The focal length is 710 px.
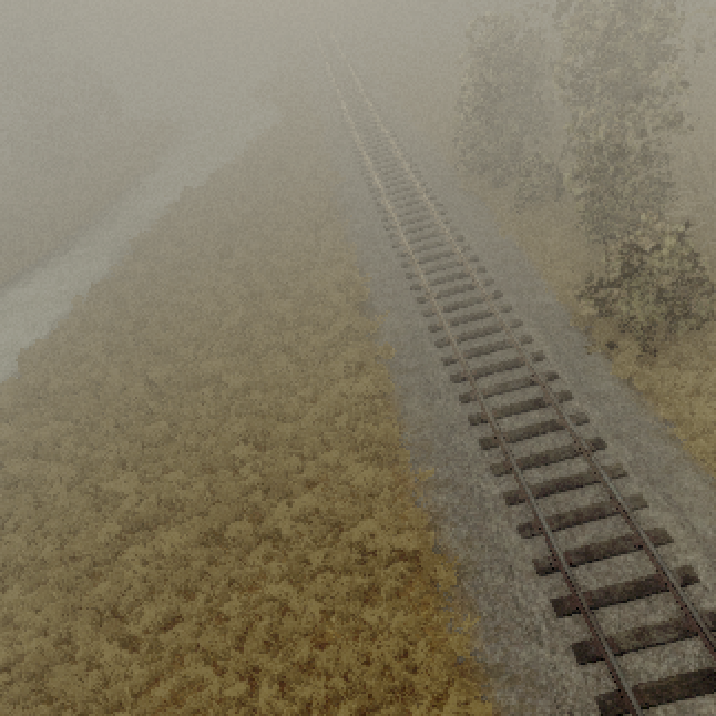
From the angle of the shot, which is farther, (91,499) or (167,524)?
(91,499)

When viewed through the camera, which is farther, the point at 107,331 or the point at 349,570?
the point at 107,331

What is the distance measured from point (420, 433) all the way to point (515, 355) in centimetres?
366

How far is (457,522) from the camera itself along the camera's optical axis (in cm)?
1450

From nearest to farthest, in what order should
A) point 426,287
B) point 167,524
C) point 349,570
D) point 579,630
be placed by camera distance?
point 579,630
point 349,570
point 167,524
point 426,287

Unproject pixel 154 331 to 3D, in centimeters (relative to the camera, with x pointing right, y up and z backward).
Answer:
(-739, 81, -2617)

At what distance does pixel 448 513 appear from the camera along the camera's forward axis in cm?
1482

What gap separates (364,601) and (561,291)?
11794 millimetres

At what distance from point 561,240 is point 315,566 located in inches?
625

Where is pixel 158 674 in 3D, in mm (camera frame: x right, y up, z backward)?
(-3995, -6359, -13397)

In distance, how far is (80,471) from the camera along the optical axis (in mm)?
20048

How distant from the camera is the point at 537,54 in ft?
103

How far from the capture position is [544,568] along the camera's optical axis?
1261 centimetres

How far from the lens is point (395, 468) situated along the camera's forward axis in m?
17.0

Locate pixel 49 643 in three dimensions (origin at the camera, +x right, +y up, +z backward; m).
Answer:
(-6.42, -5.98, -14.04)

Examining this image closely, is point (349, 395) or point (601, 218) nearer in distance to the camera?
point (349, 395)

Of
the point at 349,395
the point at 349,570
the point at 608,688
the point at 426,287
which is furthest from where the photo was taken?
the point at 426,287

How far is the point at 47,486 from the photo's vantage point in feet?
64.4
